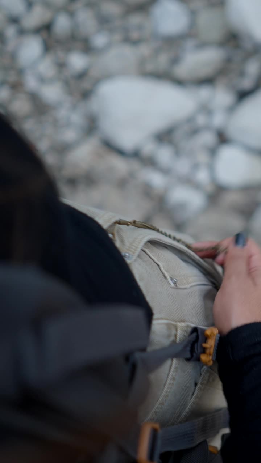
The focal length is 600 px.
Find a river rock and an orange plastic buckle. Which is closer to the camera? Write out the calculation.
River rock: pixel (139, 110), depth: about 150.0 cm
Orange plastic buckle: pixel (209, 346), depth: about 77.4 cm
Compare the depths: 77.4 < 150.0
Closer: orange plastic buckle
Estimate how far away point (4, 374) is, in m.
0.520
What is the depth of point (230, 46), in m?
1.549
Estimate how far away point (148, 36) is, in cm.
160.0
